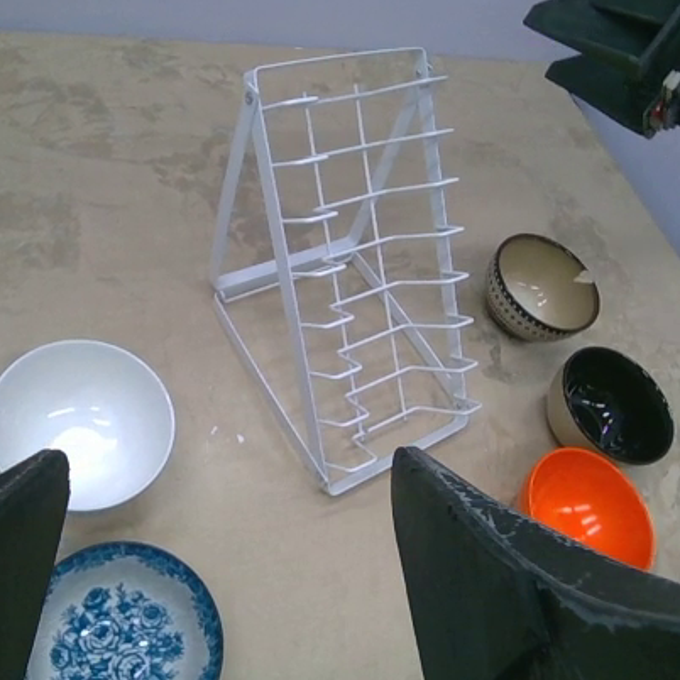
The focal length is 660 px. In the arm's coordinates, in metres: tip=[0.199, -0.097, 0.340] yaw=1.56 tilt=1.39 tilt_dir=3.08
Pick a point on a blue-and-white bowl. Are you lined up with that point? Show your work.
Blue-and-white bowl: pixel (127, 653)
Spot straight below the gripper: (106, 649)
Error right in the picture: about 0.013 m
Error up in the picture: about -0.002 m
Picture right, in the arm's axes = (cos(yaw), sin(yaw)) = (cos(1.56), sin(1.56)) = (0.011, 1.000)
Picture up, in the arm's axes = (-sin(yaw), cos(yaw)) = (-1.000, 0.011)
Move = error right * picture right + error up * picture up = 0.013 * (0.011, 1.000) + (-0.002) * (-1.000, 0.011) = (0.002, 0.013) m
Goal = tip + move = (0.199, -0.097) + (0.002, 0.013) = (0.201, -0.084) m
Distance to move = sqrt(0.002^2 + 0.013^2) = 0.013 m
Lined up (within 0.02 m)? 0.013 < 0.02, so yes
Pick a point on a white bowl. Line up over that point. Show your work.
White bowl: pixel (85, 400)
Spot straight below the gripper: (106, 649)
Error right in the picture: about -0.036 m
Error up in the picture: about 0.155 m
Picture right, in the arm's axes = (cos(yaw), sin(yaw)) = (cos(1.56), sin(1.56)) = (0.011, 1.000)
Picture up, in the arm's axes = (-sin(yaw), cos(yaw)) = (-1.000, 0.011)
Move = error right * picture right + error up * picture up = -0.036 * (0.011, 1.000) + 0.155 * (-1.000, 0.011) = (-0.155, -0.034) m
Goal = tip + move = (0.199, -0.097) + (-0.155, -0.034) = (0.044, -0.131) m
Distance to move = sqrt((-0.155)^2 + (-0.034)^2) = 0.159 m
Lined up already (within 0.02 m)? 0.159 >= 0.02, so no
